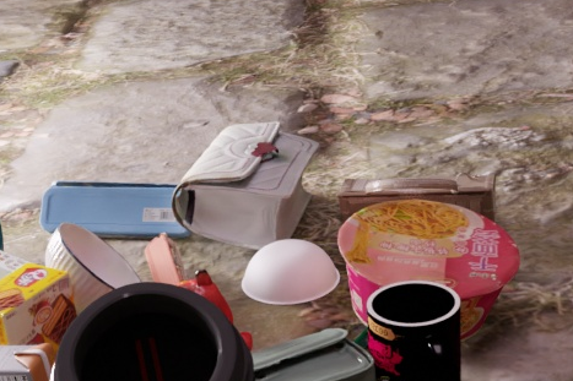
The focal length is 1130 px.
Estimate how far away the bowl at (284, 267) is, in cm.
125.3
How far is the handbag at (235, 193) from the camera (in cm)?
137.1
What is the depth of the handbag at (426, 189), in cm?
124.6
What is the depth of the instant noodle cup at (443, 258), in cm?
113.1
